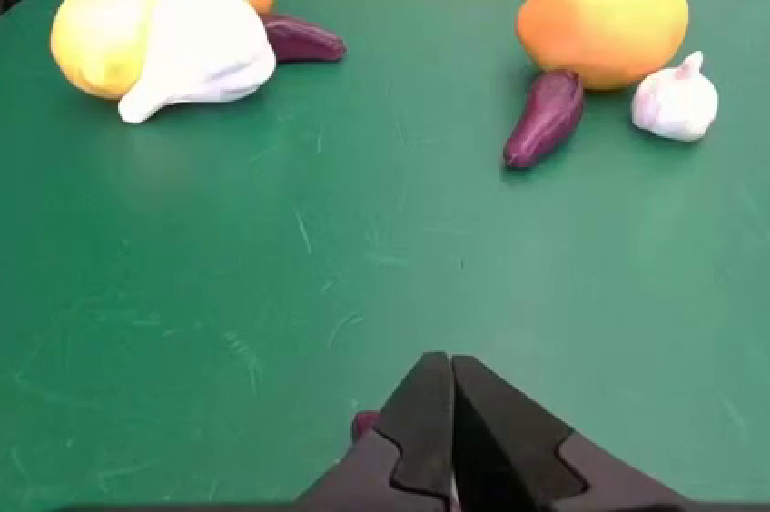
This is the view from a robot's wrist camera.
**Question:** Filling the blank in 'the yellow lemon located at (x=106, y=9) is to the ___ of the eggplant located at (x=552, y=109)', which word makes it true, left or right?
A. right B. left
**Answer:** B.

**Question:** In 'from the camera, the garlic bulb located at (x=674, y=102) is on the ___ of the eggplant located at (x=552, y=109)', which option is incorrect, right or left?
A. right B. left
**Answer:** B.

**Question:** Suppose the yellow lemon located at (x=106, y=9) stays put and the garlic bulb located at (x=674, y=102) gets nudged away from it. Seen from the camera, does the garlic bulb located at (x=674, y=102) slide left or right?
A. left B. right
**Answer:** B.

